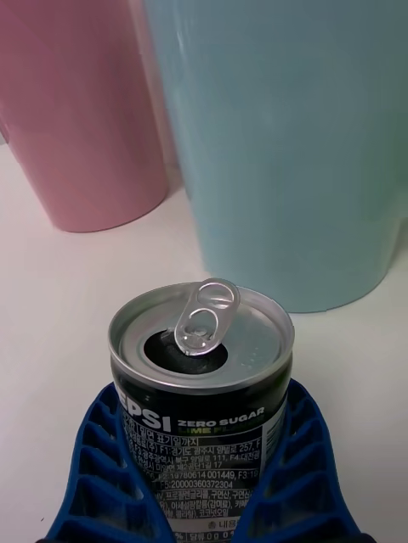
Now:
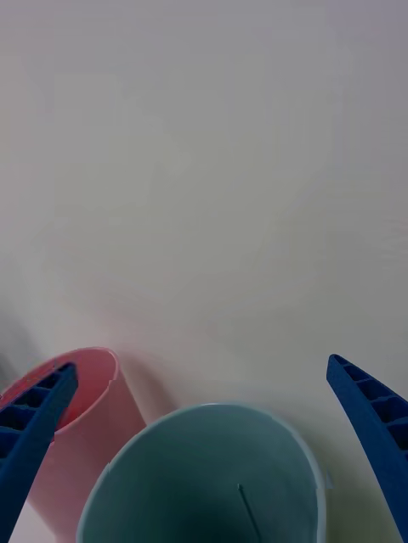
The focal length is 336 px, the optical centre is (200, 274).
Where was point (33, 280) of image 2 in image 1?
out of view
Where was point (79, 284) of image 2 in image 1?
out of view
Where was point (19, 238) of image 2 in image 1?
out of view
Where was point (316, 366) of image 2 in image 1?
out of view
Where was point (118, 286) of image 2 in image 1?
out of view
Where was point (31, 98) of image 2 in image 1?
out of view
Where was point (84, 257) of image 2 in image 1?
out of view
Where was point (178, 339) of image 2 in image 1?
out of view
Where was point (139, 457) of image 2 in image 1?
out of view
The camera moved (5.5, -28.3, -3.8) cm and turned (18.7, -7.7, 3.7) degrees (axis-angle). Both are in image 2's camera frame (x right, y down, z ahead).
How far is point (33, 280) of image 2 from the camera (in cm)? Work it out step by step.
In image 1: out of view, so can't triangulate
Depth ≈ 54.4 cm
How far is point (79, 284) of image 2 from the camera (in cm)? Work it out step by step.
In image 1: out of view, so can't triangulate
Depth ≈ 43.7 cm
